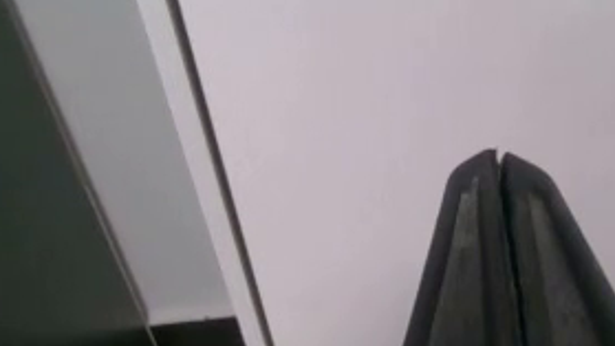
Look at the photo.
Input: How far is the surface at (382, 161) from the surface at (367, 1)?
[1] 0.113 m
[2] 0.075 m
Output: 2
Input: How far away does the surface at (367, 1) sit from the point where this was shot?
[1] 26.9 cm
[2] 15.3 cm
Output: 1
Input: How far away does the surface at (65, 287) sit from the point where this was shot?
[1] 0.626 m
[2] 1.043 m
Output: 1
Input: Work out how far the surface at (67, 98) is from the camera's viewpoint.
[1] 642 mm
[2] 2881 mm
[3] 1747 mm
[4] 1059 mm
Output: 1
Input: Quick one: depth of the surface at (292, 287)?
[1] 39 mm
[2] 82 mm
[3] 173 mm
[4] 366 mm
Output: 4
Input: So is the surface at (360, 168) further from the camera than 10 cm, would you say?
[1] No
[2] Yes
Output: 2
